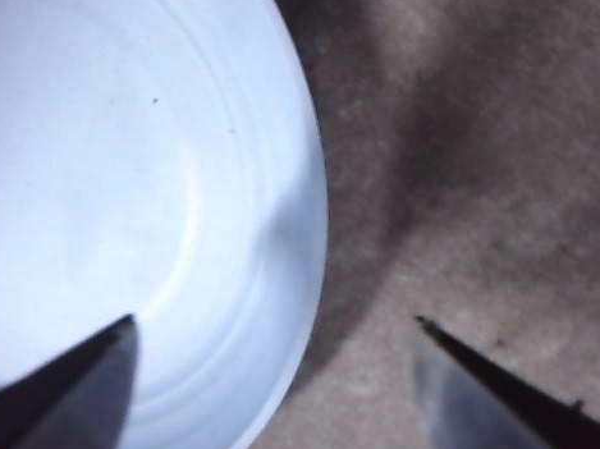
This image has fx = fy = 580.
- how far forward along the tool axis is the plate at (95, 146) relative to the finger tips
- 51 mm
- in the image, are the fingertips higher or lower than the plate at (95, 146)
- lower
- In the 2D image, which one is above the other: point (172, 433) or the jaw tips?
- the jaw tips
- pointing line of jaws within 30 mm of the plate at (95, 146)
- no
